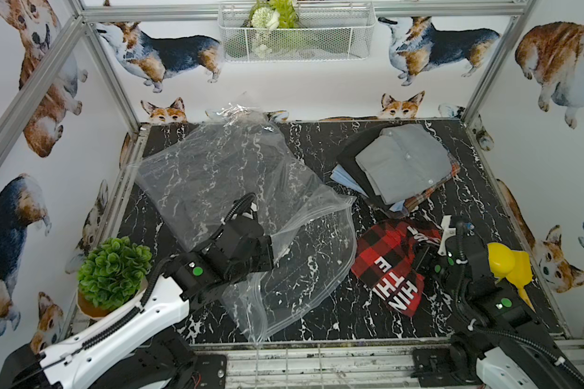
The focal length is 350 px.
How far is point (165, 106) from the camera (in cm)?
121.7
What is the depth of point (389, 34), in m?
1.031
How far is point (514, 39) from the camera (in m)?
1.013
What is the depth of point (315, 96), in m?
1.197
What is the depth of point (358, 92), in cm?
119.3
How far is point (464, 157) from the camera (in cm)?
114.8
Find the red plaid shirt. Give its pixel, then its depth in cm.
(411, 203), 101.2 cm
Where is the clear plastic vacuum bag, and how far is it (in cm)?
(199, 170), 111.6 cm
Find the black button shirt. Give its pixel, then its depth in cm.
(343, 140), 119.6 cm
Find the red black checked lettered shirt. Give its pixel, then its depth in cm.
(382, 259), 88.0 cm
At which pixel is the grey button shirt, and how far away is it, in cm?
(399, 163), 96.6 cm
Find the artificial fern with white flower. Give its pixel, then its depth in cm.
(276, 13), 83.2 cm
